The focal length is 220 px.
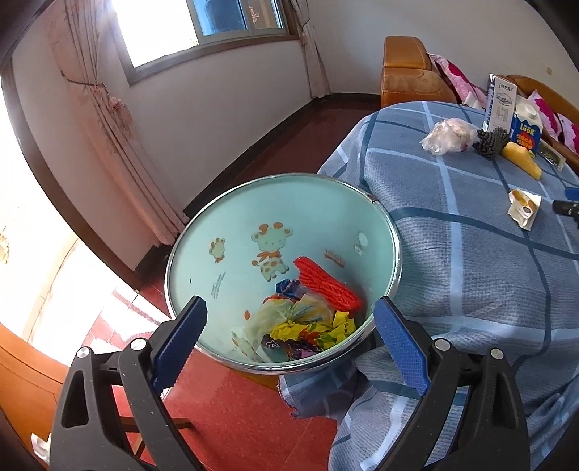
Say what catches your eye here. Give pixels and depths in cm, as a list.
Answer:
- orange sofa [409, 80]: 81.4 cm
- pale green trash bin [224, 225]: 28.1 cm

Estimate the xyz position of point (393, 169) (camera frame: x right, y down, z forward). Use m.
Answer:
(0.116, -0.077, 0.222)

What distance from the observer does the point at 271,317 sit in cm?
30.5

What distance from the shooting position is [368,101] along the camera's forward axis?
219.2 cm

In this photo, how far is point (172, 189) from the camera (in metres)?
1.072

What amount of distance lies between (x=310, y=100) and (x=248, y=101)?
107.8 cm

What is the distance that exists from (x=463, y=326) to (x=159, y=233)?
1.087 metres

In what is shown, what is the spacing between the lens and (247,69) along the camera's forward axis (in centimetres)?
126.2

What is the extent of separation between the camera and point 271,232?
1.075 ft

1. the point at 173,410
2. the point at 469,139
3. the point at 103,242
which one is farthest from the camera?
the point at 103,242

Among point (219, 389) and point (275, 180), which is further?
point (219, 389)

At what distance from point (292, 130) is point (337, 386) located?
2.047m

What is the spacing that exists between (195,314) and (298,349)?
0.209m

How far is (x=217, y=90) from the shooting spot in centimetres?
112.3

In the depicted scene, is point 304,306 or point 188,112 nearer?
point 304,306

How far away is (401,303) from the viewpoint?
18.4cm

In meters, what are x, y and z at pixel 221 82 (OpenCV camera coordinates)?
(-0.437, -0.988, 1.122)

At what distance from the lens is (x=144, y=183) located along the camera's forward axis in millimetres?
777
